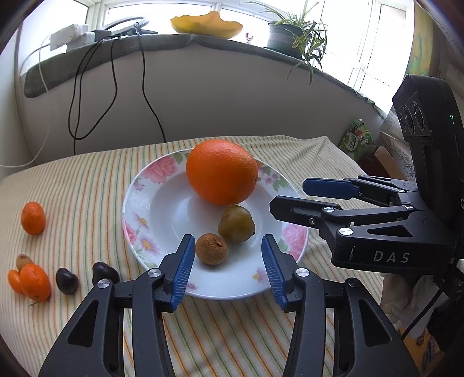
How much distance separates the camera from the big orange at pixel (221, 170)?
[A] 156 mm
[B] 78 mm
[A] 156 mm
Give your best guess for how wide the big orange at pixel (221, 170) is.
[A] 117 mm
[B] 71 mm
[B] 71 mm
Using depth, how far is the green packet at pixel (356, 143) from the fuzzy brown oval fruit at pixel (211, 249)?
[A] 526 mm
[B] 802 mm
[B] 802 mm
